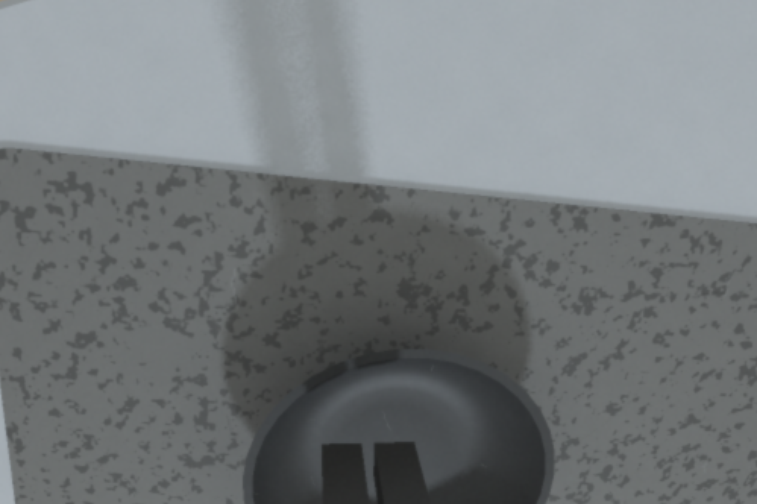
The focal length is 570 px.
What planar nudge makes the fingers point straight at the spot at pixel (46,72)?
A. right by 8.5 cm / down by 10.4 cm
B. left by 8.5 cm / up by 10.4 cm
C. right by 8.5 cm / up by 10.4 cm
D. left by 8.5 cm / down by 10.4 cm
B

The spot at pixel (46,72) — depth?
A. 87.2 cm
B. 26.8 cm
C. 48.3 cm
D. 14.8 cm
D

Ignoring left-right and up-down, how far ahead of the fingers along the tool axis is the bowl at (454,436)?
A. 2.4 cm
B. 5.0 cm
A

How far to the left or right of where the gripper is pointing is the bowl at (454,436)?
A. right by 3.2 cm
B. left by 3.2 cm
A

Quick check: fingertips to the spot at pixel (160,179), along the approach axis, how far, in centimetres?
2.6 cm

